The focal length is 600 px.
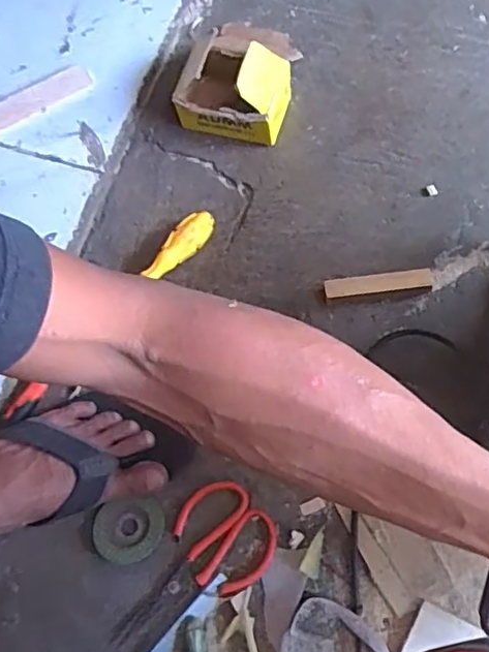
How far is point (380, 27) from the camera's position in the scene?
0.75 m

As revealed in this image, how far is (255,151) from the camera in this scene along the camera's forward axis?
714 mm

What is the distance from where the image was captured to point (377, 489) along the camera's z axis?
290mm

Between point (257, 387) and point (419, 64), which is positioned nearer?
point (257, 387)

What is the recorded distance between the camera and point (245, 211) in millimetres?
691

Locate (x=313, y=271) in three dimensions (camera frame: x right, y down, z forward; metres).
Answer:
(0.078, -0.059, 0.657)

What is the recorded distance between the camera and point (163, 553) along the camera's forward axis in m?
0.58

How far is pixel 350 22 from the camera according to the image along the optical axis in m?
0.76

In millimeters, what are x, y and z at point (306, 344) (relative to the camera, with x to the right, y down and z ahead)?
(32, 9, 294)

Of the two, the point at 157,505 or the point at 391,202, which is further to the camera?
the point at 391,202

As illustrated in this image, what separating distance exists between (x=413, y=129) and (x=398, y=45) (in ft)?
0.41

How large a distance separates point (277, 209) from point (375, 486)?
0.45m

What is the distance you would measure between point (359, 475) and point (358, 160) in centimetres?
49.3

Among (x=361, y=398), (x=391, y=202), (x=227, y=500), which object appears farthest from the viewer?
(x=391, y=202)

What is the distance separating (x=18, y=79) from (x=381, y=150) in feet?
1.46

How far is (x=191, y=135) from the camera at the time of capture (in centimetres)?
73.3

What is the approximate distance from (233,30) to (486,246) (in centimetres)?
41.7

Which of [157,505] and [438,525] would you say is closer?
[438,525]

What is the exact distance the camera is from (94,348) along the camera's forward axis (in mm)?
284

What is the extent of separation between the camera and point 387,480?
0.28 metres

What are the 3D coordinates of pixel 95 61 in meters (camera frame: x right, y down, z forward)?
(-0.176, -0.318, 0.754)

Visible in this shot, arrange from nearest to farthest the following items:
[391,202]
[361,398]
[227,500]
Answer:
[361,398], [227,500], [391,202]

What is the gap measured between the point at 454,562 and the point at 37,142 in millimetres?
646
